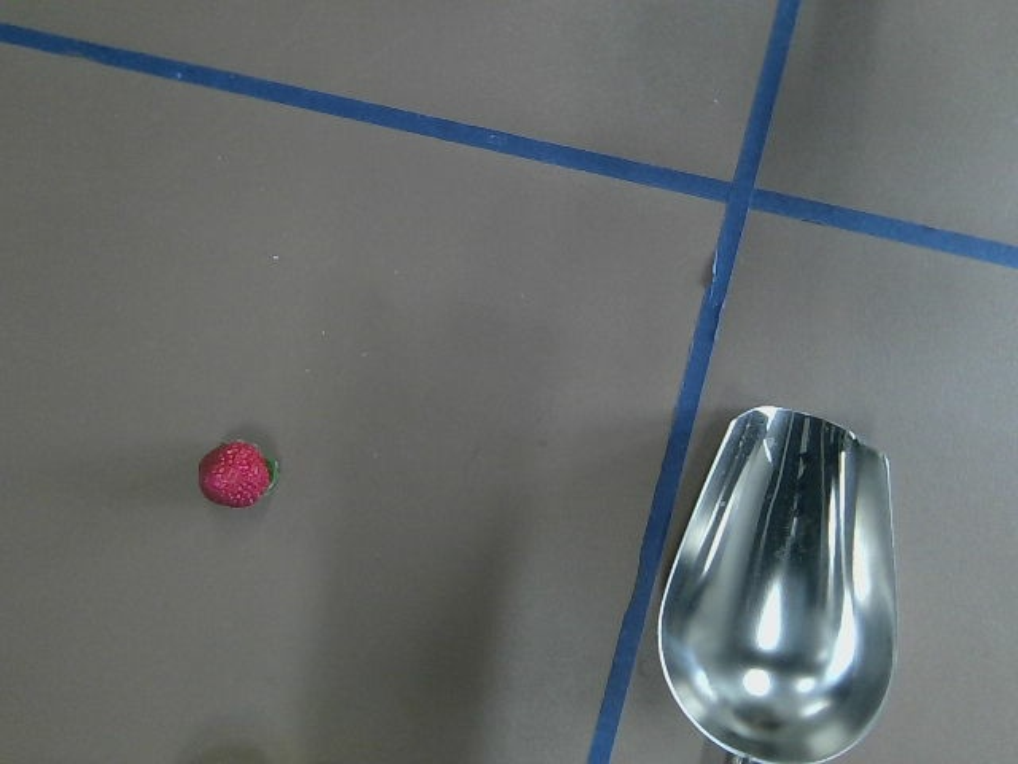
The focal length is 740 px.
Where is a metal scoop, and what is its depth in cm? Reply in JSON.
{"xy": [781, 605], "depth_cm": 32.7}
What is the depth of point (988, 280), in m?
0.342
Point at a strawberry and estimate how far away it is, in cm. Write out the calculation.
Pixel: (236, 475)
Opposite edges: (201, 462), (274, 486)
Apparent span = sqrt((274 - 201)**2 + (486 - 462)**2) = 77 px
Actual span ~ 3.5 cm
Depth = focal length * actual span / apparent span = 740 * 3.5 / 77 = 33.6 cm
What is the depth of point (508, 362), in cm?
35.8
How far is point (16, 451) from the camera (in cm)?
37.5
